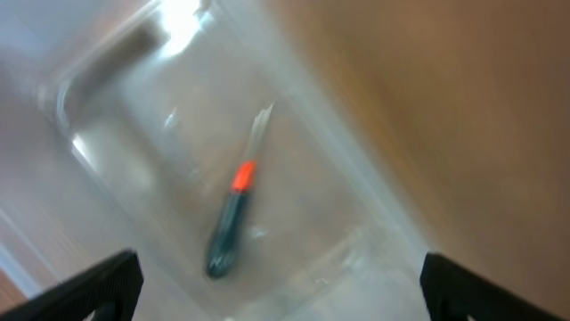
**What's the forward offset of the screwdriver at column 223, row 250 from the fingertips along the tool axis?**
Approximately 0.123 metres.

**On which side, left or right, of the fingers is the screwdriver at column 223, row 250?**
Left, that's it.

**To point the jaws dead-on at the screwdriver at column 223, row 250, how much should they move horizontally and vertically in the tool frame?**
It's 0.052 metres left and 0.104 metres down.

